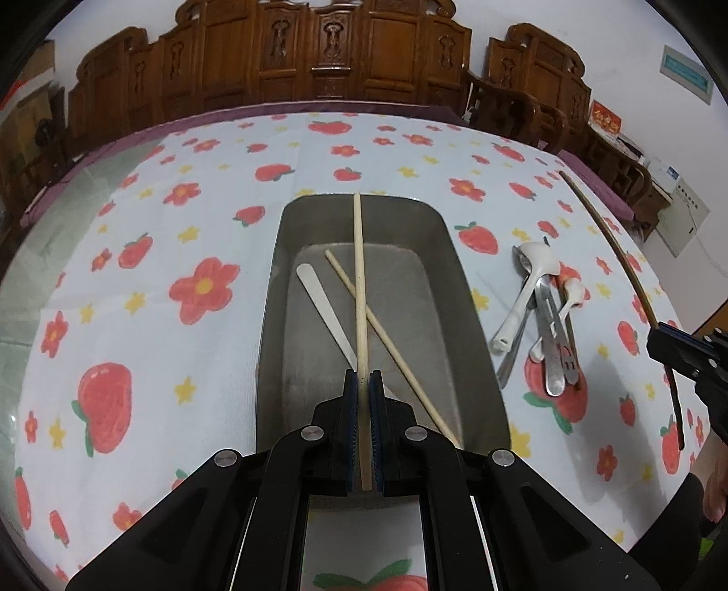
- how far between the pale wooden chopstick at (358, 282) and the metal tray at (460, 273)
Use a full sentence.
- The distance from the pale wooden chopstick at (358, 282) to the metal tray at (460, 273) is 6.9 cm.
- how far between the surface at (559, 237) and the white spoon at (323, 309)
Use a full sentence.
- The distance from the surface at (559, 237) to the white spoon at (323, 309) is 34.3 cm.
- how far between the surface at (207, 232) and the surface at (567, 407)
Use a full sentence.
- The distance from the surface at (207, 232) to the surface at (567, 407) is 37.9 cm.
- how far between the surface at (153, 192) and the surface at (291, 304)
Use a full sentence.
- The distance from the surface at (153, 192) to the surface at (291, 304) is 31.1 cm.
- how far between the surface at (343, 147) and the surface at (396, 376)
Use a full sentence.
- The distance from the surface at (343, 147) to the surface at (396, 376) is 35.7 cm.
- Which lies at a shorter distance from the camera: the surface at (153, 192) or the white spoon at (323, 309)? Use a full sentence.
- In the depth comparison of the surface at (153, 192) and the white spoon at (323, 309), the closer one is the white spoon at (323, 309).
